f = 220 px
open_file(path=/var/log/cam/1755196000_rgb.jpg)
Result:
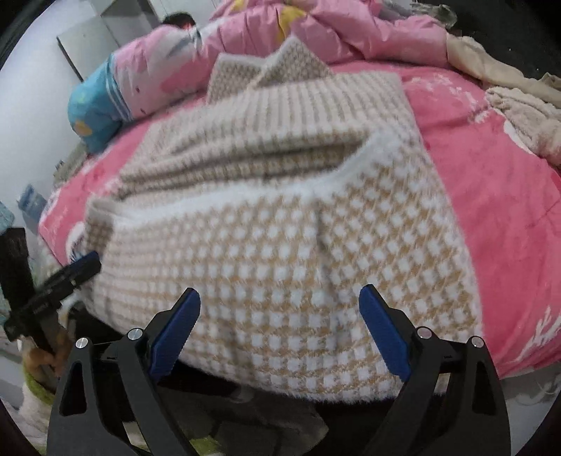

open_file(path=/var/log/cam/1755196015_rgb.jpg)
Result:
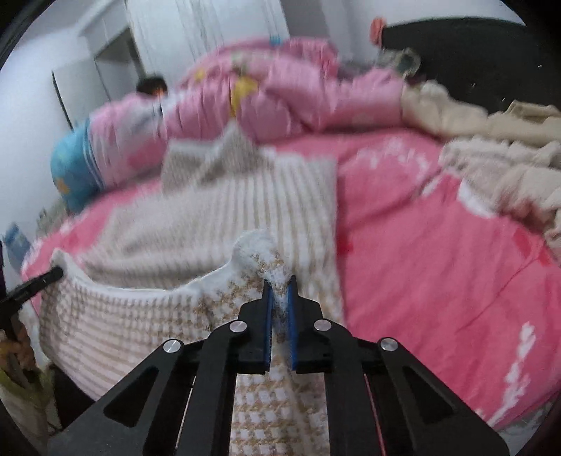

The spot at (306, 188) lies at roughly 0.254 meters from the camera.
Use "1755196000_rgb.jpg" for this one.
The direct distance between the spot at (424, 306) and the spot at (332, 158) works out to 0.140 meters.
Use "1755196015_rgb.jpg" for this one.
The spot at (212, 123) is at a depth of 0.479 meters.
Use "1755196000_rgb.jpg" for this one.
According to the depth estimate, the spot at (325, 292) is 0.129 meters from the camera.
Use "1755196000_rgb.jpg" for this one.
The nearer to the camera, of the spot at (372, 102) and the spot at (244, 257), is the spot at (244, 257).
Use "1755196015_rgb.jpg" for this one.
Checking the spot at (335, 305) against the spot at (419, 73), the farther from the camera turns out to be the spot at (419, 73).
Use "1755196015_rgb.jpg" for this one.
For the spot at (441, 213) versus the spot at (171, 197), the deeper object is the spot at (171, 197).
